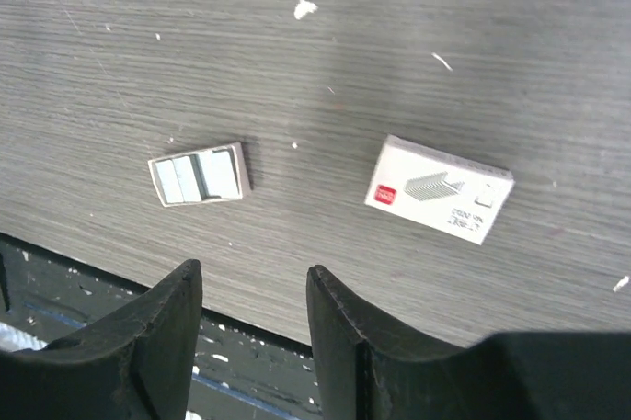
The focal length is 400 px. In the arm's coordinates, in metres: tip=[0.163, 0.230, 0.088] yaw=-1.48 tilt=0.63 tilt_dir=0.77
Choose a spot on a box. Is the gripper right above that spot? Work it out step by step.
Box: pixel (437, 188)
Where the gripper would land: (316, 207)
Error right in the image ≈ 0.058 m
Error up in the image ≈ 0.024 m
Image right, in the arm's axes = (cos(yaw), sin(yaw)) = (cos(-1.48), sin(-1.48)) = (0.091, -0.996)
Image up, in the arm's axes = (-sin(yaw), cos(yaw)) = (0.996, 0.091)
Move = error right × image right + error up × image up = 0.058 × (0.091, -0.996) + 0.024 × (0.996, 0.091) = (0.029, -0.056) m
Goal = tip + move = (0.163, 0.230) + (0.029, -0.056) = (0.192, 0.174) m
Distance to move = √(0.029² + (-0.056)²) = 0.063 m
Lined up (within 0.02 m)? 0.063 ≥ 0.02, so no
